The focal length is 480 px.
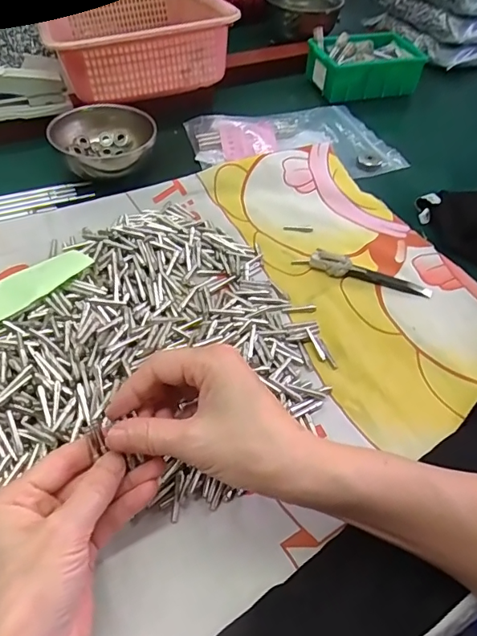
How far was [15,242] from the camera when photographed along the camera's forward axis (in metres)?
0.441

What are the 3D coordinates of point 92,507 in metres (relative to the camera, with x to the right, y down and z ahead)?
(-0.071, 0.093, 0.237)

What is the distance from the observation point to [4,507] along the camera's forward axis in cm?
23.3

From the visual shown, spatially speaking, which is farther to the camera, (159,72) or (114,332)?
(159,72)

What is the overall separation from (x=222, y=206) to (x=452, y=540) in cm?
36.4

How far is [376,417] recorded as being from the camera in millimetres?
343

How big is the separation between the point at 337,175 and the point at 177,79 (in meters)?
0.207

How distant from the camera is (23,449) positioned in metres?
0.310

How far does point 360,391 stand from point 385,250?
6.53 inches

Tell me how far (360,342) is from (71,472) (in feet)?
0.765

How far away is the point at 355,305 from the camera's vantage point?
415 mm

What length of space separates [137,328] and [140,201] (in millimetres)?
169

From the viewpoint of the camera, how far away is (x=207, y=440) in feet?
0.780

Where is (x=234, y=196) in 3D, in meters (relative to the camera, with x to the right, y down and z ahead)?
(-0.005, -0.127, 0.506)

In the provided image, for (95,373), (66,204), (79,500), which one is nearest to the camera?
(79,500)

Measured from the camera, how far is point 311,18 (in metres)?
0.729

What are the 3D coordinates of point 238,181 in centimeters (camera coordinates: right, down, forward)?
(0.0, -14.4, 51.2)

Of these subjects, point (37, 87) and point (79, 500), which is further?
point (37, 87)

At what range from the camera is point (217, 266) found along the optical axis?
17.12 inches

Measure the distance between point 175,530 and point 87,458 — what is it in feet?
0.234

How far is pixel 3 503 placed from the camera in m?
0.235

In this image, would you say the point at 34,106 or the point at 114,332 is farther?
the point at 34,106

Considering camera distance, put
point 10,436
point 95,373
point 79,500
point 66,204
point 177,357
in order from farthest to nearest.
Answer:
point 66,204 → point 95,373 → point 10,436 → point 177,357 → point 79,500
